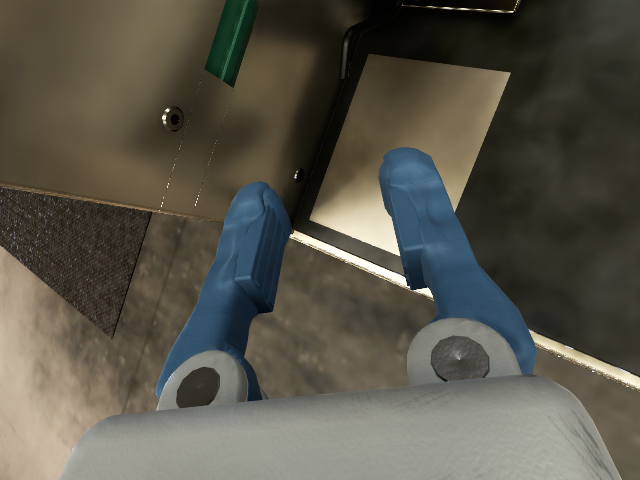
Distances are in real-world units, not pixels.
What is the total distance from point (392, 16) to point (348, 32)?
59 mm

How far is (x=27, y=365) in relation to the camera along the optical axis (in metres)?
2.182

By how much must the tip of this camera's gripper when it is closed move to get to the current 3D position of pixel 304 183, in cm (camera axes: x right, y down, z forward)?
(-1.9, -4.0, 23.4)

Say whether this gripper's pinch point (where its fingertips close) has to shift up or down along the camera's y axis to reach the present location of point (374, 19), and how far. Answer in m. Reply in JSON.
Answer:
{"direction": "up", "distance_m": 0.142}

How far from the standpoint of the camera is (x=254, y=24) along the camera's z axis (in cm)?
24.0

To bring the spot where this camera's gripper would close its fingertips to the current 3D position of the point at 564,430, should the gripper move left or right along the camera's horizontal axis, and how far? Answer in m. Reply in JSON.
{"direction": "right", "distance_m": 0.022}

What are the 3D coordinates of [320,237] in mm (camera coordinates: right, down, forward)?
(0, -2, 341)

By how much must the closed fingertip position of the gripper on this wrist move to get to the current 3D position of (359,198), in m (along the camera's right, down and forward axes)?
(0.031, -0.022, 0.203)

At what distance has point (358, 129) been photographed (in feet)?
1.084

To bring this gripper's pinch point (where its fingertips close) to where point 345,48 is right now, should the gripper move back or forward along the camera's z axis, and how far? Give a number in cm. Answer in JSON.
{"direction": "forward", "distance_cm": 12.3}

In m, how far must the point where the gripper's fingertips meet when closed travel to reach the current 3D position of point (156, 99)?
0.139

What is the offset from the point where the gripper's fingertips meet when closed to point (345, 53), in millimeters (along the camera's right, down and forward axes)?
(13, -111, 125)

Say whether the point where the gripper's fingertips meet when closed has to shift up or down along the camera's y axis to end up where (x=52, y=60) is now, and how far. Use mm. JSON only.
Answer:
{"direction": "up", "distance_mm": 63}

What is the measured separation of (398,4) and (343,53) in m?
0.078

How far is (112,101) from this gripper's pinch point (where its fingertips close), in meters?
0.137

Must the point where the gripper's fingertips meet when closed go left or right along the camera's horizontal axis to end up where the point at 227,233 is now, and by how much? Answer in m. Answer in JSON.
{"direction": "left", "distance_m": 0.032}

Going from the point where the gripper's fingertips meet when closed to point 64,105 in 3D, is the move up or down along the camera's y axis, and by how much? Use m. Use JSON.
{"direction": "up", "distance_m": 0.047}

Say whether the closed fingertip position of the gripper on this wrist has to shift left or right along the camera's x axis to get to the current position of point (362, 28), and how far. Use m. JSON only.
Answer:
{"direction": "right", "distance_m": 0.025}

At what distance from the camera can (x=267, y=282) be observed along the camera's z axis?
102 mm
